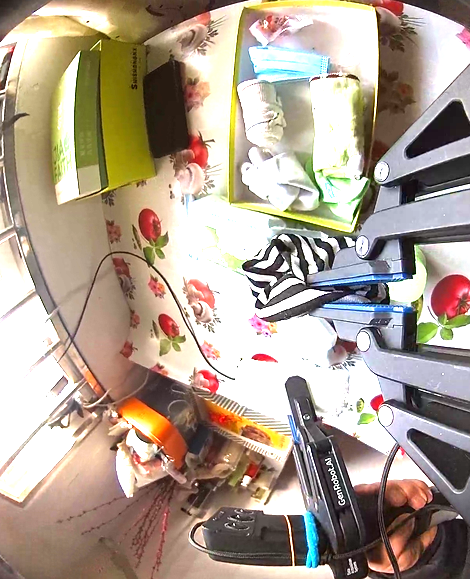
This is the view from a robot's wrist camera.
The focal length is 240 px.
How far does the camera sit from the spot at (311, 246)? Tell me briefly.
It's about 13.0cm away.
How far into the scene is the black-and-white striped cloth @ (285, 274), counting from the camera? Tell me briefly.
Approximately 12.9cm.
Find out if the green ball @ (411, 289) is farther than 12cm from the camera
Yes
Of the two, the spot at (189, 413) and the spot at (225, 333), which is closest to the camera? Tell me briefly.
That would be the spot at (225, 333).
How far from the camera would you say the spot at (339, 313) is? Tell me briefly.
9.1cm or so.
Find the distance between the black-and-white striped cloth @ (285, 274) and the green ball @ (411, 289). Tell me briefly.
Around 16.1cm.
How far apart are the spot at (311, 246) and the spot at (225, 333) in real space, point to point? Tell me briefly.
Approximately 35.8cm.
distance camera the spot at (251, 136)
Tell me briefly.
Approximately 21.4cm.
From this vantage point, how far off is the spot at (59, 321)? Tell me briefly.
Maybe 43.2cm.
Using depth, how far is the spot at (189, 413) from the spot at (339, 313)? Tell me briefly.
Around 73.1cm.
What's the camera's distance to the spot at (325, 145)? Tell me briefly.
Around 18.7cm.
